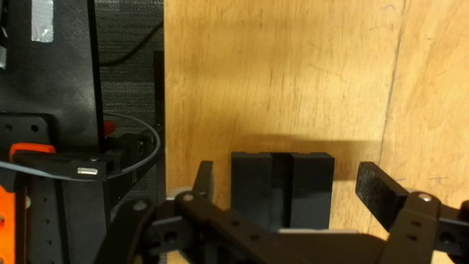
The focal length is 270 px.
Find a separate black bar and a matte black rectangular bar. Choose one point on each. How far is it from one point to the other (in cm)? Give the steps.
Separate black bar: pixel (313, 165), depth ≈ 16.6 cm
Matte black rectangular bar: pixel (251, 165), depth ≈ 16.6 cm
Gap in the image plane ≈ 3.8 cm
Depth gap = 16.6 − 16.6 = 0.0 cm
Distance = √(gap in the image plane² + depth gap²) = √(3.8² + 0.0²) = 3.8 cm
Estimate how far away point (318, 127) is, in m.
0.175
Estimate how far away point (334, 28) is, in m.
0.164
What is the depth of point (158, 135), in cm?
40.1
